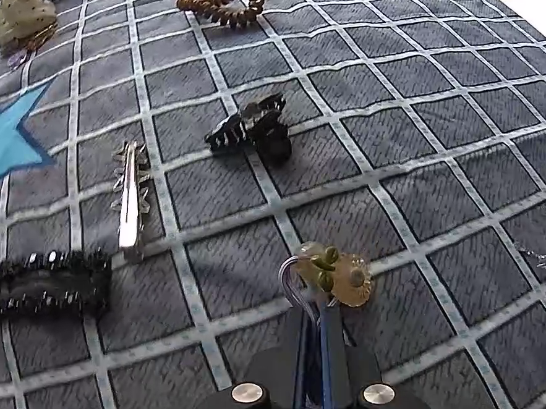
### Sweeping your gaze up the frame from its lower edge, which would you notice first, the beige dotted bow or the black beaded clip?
the black beaded clip

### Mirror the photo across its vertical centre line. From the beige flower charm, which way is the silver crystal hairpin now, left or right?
right

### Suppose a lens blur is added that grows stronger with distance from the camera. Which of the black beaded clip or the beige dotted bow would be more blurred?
the beige dotted bow

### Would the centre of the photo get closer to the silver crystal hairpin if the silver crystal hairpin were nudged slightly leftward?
no

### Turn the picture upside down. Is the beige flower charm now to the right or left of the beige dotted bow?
left

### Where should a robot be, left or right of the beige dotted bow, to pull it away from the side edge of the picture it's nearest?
right

